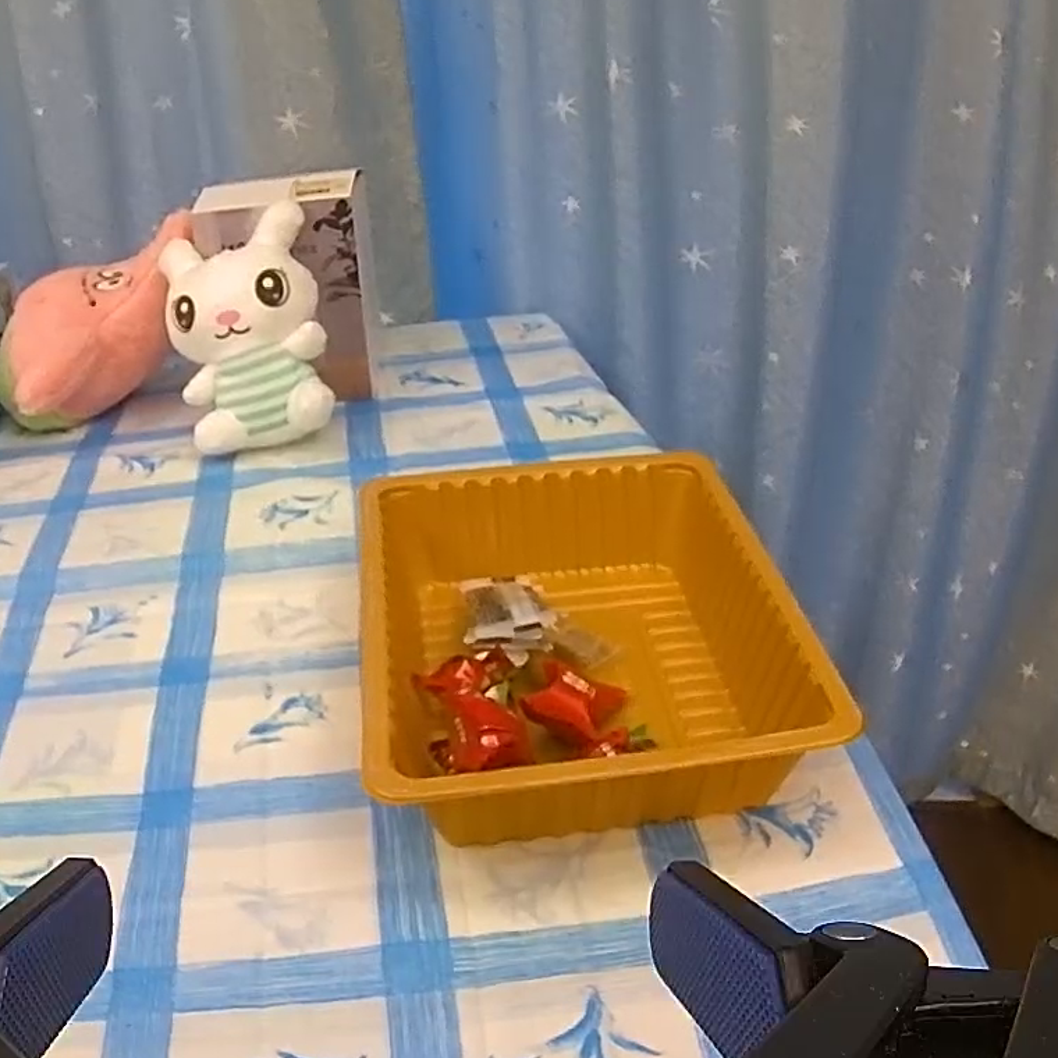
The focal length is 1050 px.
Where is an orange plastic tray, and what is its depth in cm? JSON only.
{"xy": [643, 547], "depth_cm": 64.1}
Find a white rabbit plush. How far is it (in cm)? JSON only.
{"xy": [241, 308], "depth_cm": 76.9}
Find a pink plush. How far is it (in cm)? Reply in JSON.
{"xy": [87, 333], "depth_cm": 85.2}
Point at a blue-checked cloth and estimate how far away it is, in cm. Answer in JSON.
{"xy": [93, 648], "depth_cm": 63.2}
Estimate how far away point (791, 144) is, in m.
0.855
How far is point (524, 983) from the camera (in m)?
0.409
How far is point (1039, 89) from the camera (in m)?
0.796
